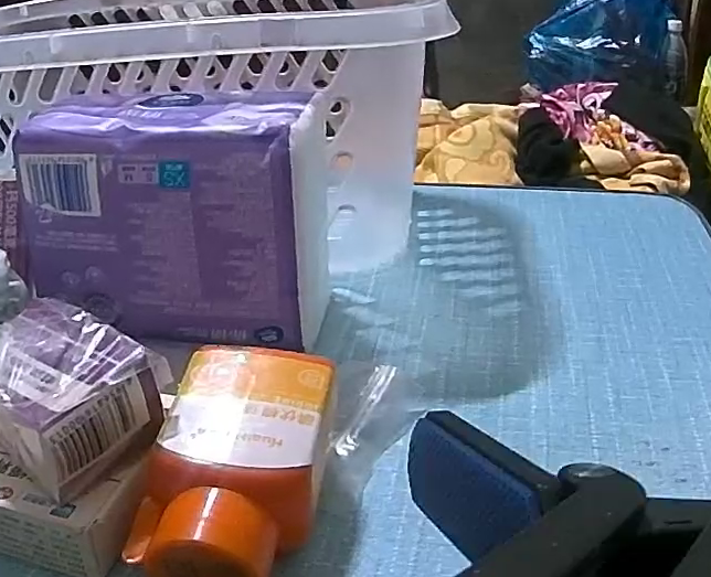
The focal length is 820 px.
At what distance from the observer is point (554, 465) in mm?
279

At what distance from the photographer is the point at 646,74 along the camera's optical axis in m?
1.570

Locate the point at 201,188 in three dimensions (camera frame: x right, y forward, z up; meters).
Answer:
(-0.057, 0.304, 0.038)

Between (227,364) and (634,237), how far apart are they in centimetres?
27.9

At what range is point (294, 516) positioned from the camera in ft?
0.741

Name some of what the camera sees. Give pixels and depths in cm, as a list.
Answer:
- light blue table [548, 324]: 36.3 cm
- orange cap [214, 552]: 20.6 cm
- flat cream cardboard box [7, 506]: 22.3 cm
- purple soft-wrapped pack [161, 220]: 31.2 cm
- white perforated plastic basket [172, 27]: 33.6 cm

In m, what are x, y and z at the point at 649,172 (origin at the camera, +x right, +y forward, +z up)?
(0.448, 1.177, 0.162)

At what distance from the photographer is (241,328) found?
1.080 feet

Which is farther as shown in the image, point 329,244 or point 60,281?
point 329,244

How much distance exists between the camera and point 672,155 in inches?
46.89

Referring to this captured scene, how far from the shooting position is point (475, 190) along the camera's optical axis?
504 mm

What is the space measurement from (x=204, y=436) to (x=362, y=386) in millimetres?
102

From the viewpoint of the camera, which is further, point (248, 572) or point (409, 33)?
point (409, 33)

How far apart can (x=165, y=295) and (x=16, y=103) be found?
0.133 m

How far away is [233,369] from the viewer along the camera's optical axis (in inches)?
9.88

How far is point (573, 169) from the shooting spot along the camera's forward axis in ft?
4.033

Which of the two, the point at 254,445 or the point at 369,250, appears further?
the point at 369,250

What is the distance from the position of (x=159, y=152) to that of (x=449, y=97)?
2.655 meters
